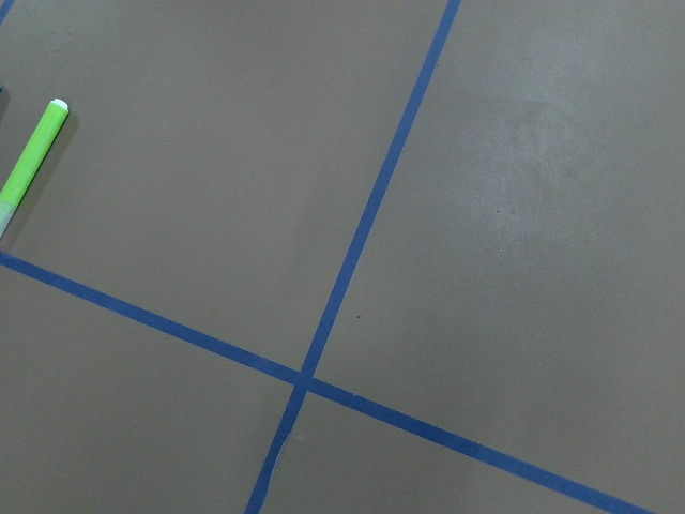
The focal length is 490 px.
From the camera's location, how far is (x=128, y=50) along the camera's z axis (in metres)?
0.44

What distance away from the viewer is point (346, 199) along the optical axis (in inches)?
15.20

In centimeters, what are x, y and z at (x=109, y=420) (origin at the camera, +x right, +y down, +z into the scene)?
(-17.2, 12.2, 36.5)

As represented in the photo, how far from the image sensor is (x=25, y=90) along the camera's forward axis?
443 millimetres

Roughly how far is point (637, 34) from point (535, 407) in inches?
11.99

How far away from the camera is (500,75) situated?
39.8 centimetres

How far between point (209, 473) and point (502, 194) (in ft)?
0.97

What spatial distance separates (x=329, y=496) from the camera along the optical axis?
337 millimetres

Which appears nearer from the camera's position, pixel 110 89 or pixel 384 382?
pixel 384 382

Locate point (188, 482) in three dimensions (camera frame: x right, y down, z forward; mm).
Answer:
(-109, 161, 349)

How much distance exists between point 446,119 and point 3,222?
1.219 ft

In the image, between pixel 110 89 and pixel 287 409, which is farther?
pixel 110 89

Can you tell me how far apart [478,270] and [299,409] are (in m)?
0.17

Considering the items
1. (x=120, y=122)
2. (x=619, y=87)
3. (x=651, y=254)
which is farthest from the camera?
(x=120, y=122)

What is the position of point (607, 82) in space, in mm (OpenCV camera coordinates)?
(208, -135, 386)

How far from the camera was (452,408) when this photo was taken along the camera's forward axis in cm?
34.2

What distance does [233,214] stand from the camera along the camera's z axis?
39.3 cm

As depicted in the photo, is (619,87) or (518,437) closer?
(518,437)

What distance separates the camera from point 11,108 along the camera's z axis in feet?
1.44

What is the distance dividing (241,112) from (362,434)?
272 millimetres

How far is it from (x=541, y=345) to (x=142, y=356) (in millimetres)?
292

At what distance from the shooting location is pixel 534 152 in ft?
1.24

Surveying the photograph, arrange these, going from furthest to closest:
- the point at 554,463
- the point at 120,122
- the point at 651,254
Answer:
the point at 120,122
the point at 651,254
the point at 554,463
